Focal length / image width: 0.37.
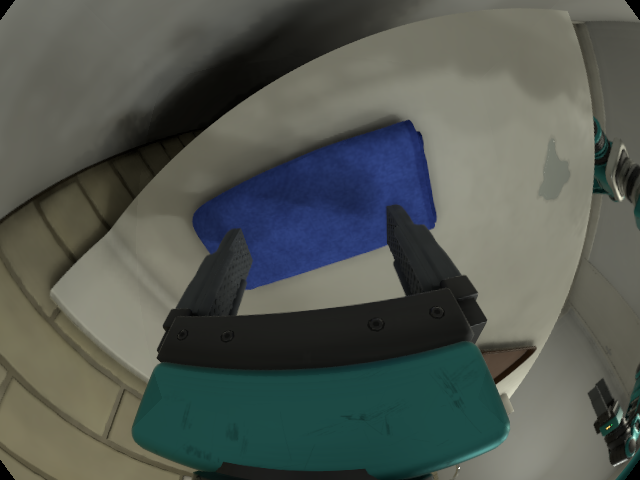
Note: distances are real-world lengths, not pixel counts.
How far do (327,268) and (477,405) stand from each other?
0.187m

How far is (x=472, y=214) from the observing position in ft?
0.617

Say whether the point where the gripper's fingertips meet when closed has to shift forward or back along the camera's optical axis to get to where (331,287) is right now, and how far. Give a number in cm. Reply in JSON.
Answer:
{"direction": "forward", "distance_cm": 7.7}

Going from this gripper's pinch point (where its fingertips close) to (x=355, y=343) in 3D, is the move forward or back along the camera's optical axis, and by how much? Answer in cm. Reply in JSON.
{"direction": "back", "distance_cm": 9.9}

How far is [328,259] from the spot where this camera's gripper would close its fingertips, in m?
0.045

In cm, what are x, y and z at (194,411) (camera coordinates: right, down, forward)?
(-3.1, 4.2, 4.0)

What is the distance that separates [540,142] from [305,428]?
0.282 m

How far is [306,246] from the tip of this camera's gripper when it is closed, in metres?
0.035

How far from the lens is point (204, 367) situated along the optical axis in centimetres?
5.3

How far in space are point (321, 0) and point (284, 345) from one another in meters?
0.339

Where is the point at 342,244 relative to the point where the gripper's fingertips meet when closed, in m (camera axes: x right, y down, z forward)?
(0.021, 0.007, 0.033)

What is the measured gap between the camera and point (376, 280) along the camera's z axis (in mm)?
226

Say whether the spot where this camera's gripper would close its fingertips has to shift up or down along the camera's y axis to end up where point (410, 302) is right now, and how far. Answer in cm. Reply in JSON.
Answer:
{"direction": "down", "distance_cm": 2.2}

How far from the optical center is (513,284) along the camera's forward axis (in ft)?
0.795

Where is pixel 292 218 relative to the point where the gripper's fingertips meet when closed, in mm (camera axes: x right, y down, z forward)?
(-17, -13, 20)

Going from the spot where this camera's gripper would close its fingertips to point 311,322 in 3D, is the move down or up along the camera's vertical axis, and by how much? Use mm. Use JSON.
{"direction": "down", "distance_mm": 27}

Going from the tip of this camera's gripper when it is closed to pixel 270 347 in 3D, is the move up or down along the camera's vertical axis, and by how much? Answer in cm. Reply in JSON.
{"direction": "down", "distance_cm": 3.2}

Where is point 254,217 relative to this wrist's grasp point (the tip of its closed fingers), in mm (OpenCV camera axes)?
(-46, -13, 16)

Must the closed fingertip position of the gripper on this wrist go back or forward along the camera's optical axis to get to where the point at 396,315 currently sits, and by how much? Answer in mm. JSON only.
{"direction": "back", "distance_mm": 93}

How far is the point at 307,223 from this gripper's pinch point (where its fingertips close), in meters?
0.025
